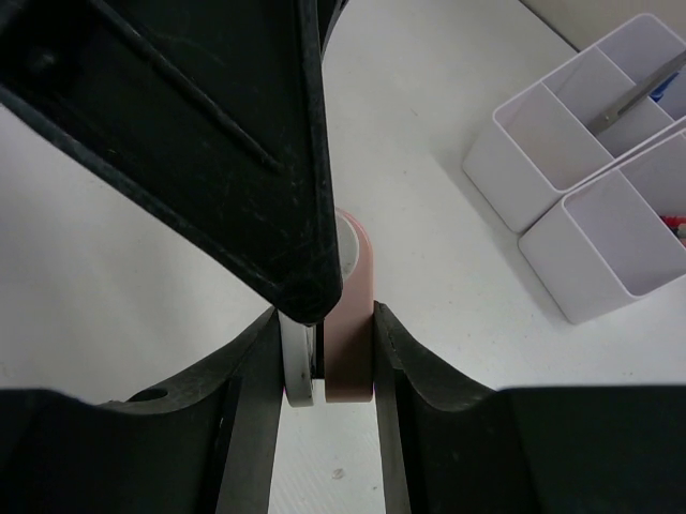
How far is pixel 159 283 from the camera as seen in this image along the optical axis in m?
0.322

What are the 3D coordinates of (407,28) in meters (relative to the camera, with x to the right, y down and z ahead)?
(0.075, -0.279, 0.505)

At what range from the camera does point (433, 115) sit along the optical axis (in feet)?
1.471

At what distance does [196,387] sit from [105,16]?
67 millimetres

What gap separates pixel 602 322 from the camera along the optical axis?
37.2 centimetres

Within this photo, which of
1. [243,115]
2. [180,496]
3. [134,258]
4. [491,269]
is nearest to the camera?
[180,496]

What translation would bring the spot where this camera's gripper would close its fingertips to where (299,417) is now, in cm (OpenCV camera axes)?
(-2.7, 9.1, 14.8)

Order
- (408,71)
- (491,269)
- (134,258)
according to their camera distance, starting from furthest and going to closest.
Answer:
(408,71), (491,269), (134,258)

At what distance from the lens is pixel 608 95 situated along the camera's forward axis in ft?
1.187

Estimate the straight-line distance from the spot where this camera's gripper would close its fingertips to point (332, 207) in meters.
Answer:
0.059

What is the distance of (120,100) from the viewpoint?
79 millimetres

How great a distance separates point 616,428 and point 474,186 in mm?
406

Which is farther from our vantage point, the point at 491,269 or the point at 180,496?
the point at 491,269

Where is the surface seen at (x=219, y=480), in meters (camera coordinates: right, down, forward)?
(-0.021, 0.036, 0.068)

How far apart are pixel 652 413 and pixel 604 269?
0.330 meters

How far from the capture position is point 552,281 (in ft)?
1.201

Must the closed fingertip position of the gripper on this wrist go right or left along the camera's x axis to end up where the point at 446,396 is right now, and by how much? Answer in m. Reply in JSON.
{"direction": "right", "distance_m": 0.022}

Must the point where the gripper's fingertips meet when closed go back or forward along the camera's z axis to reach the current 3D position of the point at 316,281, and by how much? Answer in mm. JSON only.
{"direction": "back", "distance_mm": 51}

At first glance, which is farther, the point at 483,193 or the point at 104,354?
the point at 483,193

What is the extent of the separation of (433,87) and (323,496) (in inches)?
16.22

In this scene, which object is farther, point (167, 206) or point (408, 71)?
point (408, 71)

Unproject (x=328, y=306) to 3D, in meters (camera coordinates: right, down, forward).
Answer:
(-0.004, 0.011, 0.101)

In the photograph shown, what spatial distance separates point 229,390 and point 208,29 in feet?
0.221

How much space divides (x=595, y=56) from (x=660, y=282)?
0.197 meters

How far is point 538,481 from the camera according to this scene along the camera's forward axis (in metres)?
0.029

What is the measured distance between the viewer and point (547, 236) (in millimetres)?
354

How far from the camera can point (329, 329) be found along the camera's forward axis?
13.4cm
